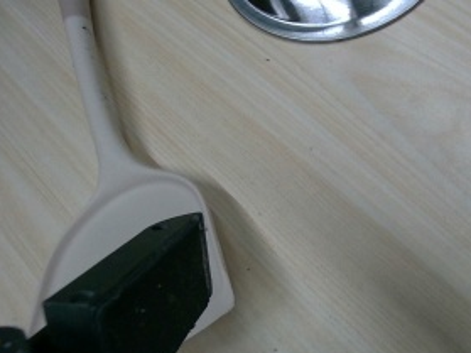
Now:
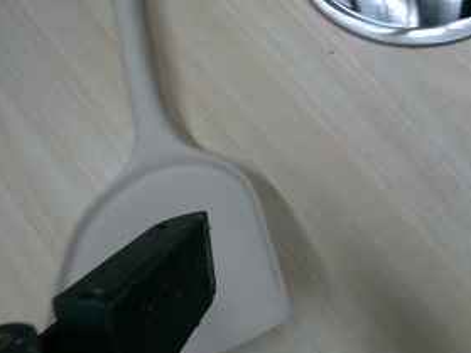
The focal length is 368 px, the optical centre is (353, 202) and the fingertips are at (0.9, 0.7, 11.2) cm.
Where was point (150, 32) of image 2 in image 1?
[109, 74]
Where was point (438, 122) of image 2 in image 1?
[372, 105]
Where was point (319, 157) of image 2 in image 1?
[265, 158]
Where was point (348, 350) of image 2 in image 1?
[309, 337]
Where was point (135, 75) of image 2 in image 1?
[94, 111]
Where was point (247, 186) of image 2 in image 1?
[197, 195]
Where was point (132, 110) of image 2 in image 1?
[94, 143]
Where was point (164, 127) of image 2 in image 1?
[123, 153]
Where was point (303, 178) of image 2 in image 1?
[252, 179]
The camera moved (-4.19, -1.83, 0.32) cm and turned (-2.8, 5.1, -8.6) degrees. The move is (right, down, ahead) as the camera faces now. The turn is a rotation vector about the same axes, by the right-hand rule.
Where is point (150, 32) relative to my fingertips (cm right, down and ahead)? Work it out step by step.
Match in image 1: (109, 74)
Lens distortion: small
With the camera's turn undone = (109, 74) rotated by (2.8, -5.1, 8.6) degrees = (79, 3)
Disparity in x = 79 − 150 = -71 px
Pixels from centre = 79 − 353 = -274 px
Depth = (focal length × move right − pixels from centre × move ahead) ÷ disparity = (368 × (-4.19) − (-274) × 0.32) ÷ (-71) = (-1541.92 − (-87.68)) ÷ (-71) = -1454.24 ÷ (-71) = 20.5 cm
Right of the camera ≈ -11.5 cm
Down from the camera ≈ -9.5 cm
Offset = (right, down, depth) − fingertips = (-11.5, -9.5, 20.5) − (0.9, 0.7, 11.2) = (-12.4, -10.2, 9.3) cm
Is that point where the fingertips would close? no
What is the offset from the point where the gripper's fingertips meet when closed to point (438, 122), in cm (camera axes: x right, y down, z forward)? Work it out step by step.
Match in image 1: (372, 105)
Lens distortion: small
With the camera's turn undone = (372, 105) rotated by (2.8, -5.1, 8.6) degrees = (355, 87)
Disparity in x = 355 − 438 = -83 px
Pixels from centre = 355 − 353 = 2 px
Depth = (focal length × move right − pixels from centre × move ahead) ÷ disparity = (368 × (-4.19) − 2 × 0.32) ÷ (-83) = (-1541.92 − 0.64) ÷ (-83) = -1542.56 ÷ (-83) = 18.6 cm
Right of the camera = (x − centre x) × depth ÷ focal length = (438 − 353) × 18.6 ÷ 368 = 4.3 cm
Down from the camera = (y − centre y) × depth ÷ focal length = (122 − 202) × 18.6 ÷ 368 = -4.0 cm
Offset = (right, down, depth) − fingertips = (4.3, -4.0, 18.6) − (0.9, 0.7, 11.2) = (3.4, -4.7, 7.4) cm
Is that point where the fingertips would close? no
